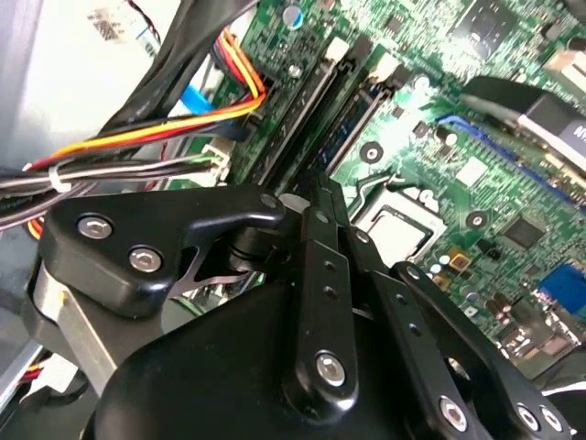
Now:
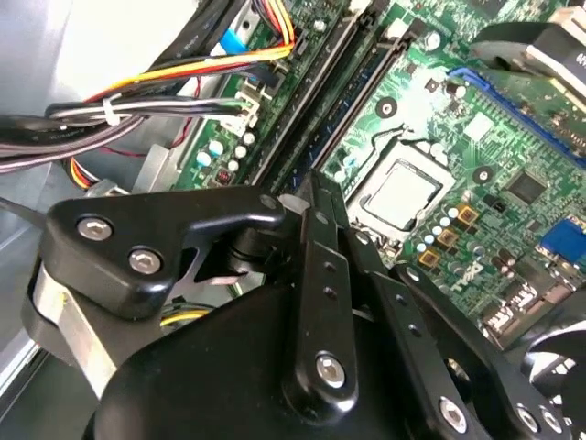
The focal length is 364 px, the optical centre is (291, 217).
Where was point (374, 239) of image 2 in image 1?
hidden
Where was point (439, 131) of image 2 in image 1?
[430, 176]
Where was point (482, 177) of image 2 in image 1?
[475, 222]
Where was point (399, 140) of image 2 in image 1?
[385, 186]
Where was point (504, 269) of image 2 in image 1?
[500, 315]
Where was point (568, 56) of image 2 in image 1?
[564, 128]
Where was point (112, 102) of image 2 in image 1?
[59, 170]
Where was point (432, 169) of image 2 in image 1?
[422, 215]
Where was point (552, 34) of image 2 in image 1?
[547, 103]
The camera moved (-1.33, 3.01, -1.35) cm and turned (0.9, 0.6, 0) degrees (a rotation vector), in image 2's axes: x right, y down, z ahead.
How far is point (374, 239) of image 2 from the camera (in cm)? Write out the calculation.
In image 1: hidden, so can't triangulate
Estimated depth ≈ 23.2 cm
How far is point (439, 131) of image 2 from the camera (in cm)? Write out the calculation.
In image 1: (430, 176)
Lens distortion: small
Without the rotation = (430, 176) rotated by (-0.9, -0.6, 0) degrees = (425, 182)
Shift in y = 182 − 131 = 51 px
Pixels from centre = 182 − 217 = -35 px
Depth = (focal length × move down − pixels from centre × move ahead) / shift = (364 × 3.01 − (-35) × (-1.35)) / 51 = (1095.64 − 47.25) / 51 = 1048.39 / 51 = 20.6 cm
